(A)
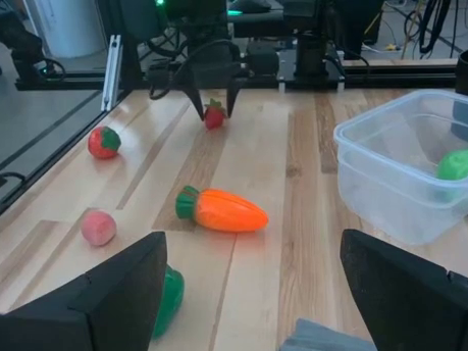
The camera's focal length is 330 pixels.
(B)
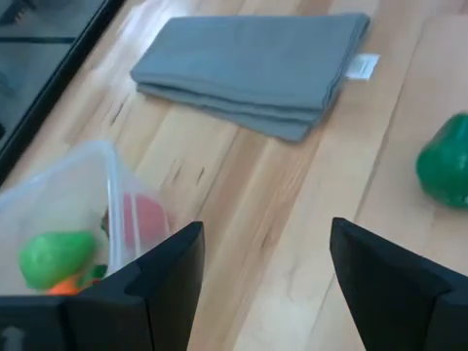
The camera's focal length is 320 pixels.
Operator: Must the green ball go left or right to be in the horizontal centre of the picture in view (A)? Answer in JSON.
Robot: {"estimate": "left"}
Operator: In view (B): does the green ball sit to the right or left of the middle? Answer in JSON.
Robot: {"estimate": "left"}
